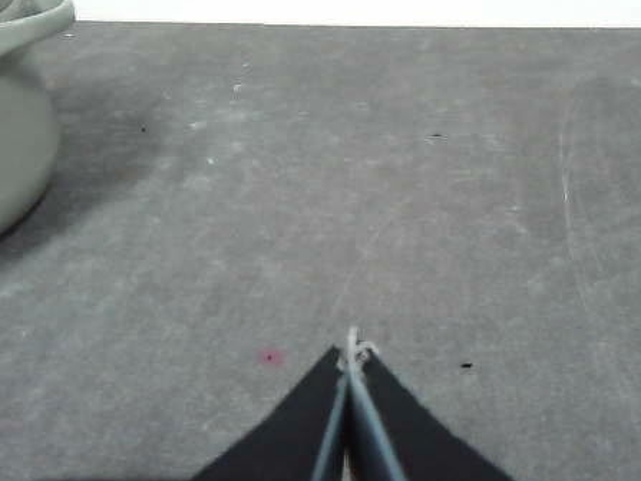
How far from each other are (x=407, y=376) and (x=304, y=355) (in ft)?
0.16

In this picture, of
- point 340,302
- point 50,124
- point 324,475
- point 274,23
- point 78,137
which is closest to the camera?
point 324,475

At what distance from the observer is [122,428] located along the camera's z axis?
0.27 m

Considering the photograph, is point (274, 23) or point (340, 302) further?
point (274, 23)

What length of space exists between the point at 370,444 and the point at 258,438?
0.75 inches

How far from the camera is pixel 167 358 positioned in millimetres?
297

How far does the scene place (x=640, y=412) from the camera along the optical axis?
0.26 m

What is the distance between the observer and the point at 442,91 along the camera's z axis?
55.9 cm

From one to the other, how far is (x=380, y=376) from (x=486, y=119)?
43.1cm

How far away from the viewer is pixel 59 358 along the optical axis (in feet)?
0.98

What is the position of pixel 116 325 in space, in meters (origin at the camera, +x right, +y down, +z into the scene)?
(-0.097, 0.040, 0.316)

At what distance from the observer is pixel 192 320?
1.042ft

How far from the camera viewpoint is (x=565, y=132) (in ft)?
1.59

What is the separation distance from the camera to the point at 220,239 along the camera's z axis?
376mm

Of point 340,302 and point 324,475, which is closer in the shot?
point 324,475

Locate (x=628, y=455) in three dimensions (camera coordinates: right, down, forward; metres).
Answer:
(0.119, 0.083, 0.246)

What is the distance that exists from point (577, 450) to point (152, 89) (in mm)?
457

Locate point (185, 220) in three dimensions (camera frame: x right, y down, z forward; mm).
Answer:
(-81, -12, 393)

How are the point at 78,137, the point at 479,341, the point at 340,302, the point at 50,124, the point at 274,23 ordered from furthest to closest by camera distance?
the point at 274,23, the point at 78,137, the point at 50,124, the point at 340,302, the point at 479,341

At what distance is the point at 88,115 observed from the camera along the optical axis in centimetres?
52.4

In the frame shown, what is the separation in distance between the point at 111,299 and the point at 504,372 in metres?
0.20

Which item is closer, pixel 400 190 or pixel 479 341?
pixel 479 341

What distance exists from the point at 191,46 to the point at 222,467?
2.092 feet
